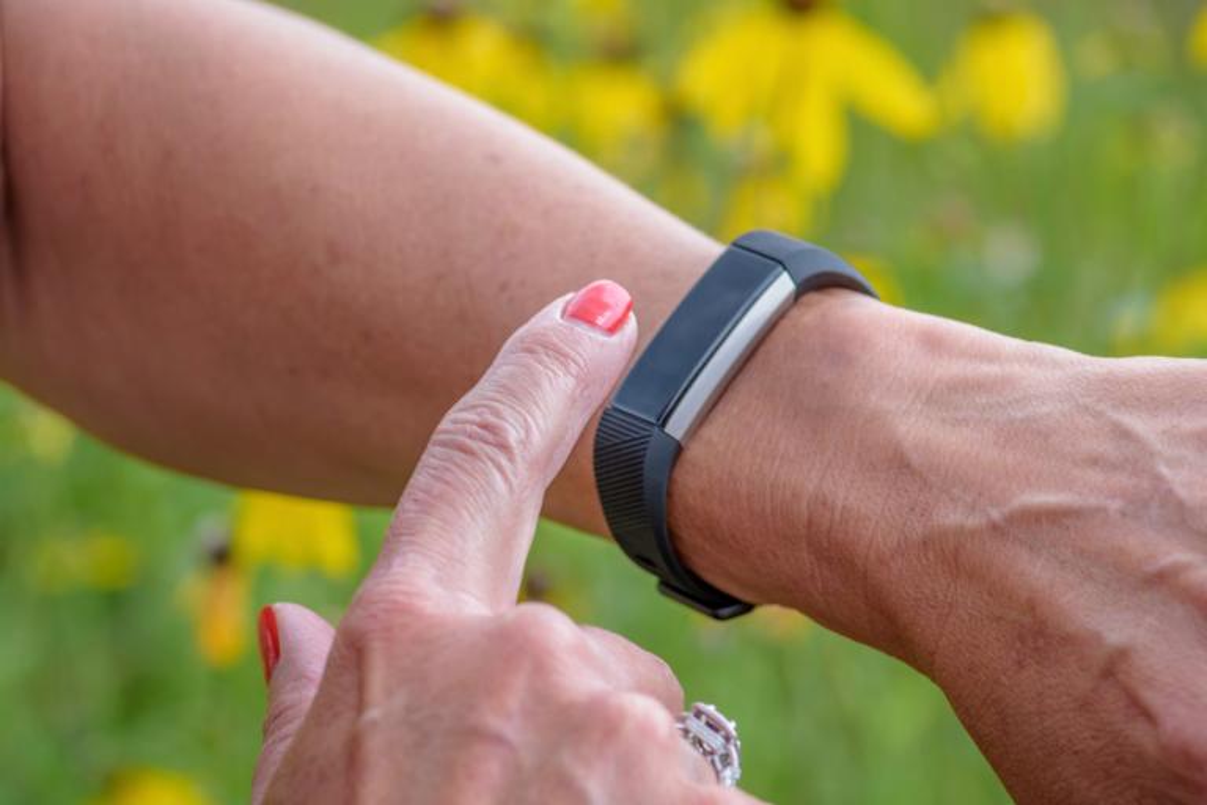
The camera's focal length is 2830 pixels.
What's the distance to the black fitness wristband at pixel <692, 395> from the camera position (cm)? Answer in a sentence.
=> The range from the camera to the black fitness wristband at pixel <692, 395> is 53.1 cm.
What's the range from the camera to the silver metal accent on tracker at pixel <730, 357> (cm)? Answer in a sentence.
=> The silver metal accent on tracker at pixel <730, 357> is at a depth of 53.5 cm.
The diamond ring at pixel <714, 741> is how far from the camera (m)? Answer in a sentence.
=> From the viewpoint of this photo, the diamond ring at pixel <714, 741> is 0.449 m away.
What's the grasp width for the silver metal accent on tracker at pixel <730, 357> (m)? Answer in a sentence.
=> Edge to edge, the silver metal accent on tracker at pixel <730, 357> spans 0.006 m.
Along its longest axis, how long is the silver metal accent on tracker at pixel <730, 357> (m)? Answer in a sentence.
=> The longest side of the silver metal accent on tracker at pixel <730, 357> is approximately 0.037 m.
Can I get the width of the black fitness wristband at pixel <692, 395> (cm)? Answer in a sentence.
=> The breadth of the black fitness wristband at pixel <692, 395> is about 1.6 cm.
